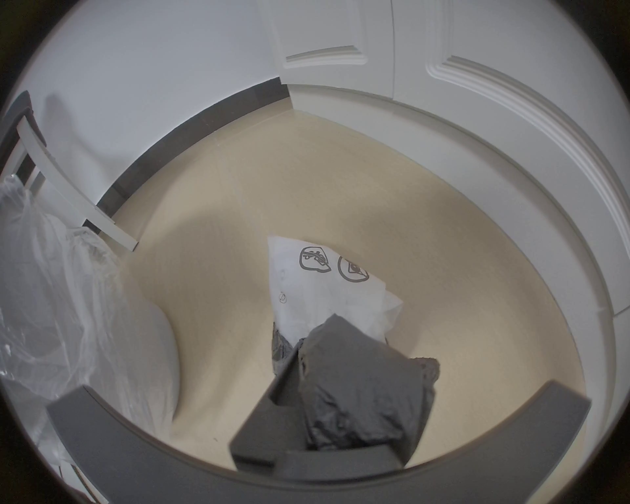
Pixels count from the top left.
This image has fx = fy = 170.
Question: Compute the depth of point (409, 326) in camera coordinates.
A) 13 cm
B) 5 cm
C) 3 cm
D) 8 cm
Answer: A) 13 cm

Question: Which of these is closer to the viewer: point (238, 184) or point (390, 253)?
A) point (238, 184)
B) point (390, 253)
Answer: B) point (390, 253)

Question: I want to know how far point (429, 325) is from the camera.
A) 13 cm
B) 9 cm
C) 6 cm
Answer: A) 13 cm

Question: what is distance between point (390, 253) and point (429, 325)
A) 13 cm
B) 8 cm
Answer: B) 8 cm

Question: From where the camera sits, does point (187, 325) lie nearer than point (339, 150)?
A) Yes
B) No
Answer: A) Yes

Question: From this vantage point, how far off is point (302, 284)?
A) 4 cm
B) 12 cm
C) 7 cm
D) 3 cm
Answer: B) 12 cm

